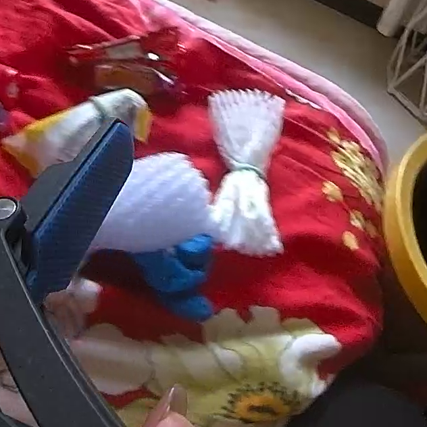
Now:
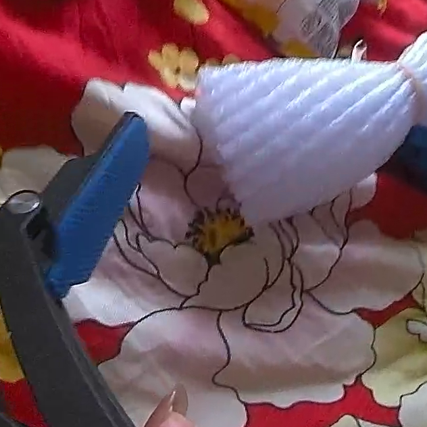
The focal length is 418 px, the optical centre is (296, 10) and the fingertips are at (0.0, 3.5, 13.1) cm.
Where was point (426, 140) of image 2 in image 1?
[145, 260]
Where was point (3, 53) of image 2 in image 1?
out of view
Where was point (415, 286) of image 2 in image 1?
[148, 381]
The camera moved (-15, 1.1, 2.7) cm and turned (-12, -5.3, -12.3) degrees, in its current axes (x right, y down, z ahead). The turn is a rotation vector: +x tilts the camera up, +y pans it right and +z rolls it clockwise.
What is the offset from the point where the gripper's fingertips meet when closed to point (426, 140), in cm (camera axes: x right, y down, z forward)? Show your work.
Match in image 1: (145, 260)
Lens distortion: too large to triangulate
Depth ≈ 18.6 cm
Right of the camera ≈ 6.2 cm
Down from the camera ≈ 6.2 cm
Offset = (right, down, depth) − fingertips = (6.2, 6.2, 18.6) − (0.0, 3.5, 13.1) = (6.2, 2.7, 5.5) cm
Between the fingers? no
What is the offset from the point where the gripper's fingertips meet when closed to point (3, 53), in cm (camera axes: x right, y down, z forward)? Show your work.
Match in image 1: out of view, so can't triangulate
Depth ≈ 12.6 cm
Right of the camera ≈ -10.9 cm
Down from the camera ≈ 1.6 cm
Offset = (right, down, depth) − fingertips = (-10.9, 1.6, 12.6) − (0.0, 3.5, 13.1) = (-10.9, -1.9, -0.5) cm
Between the fingers? no
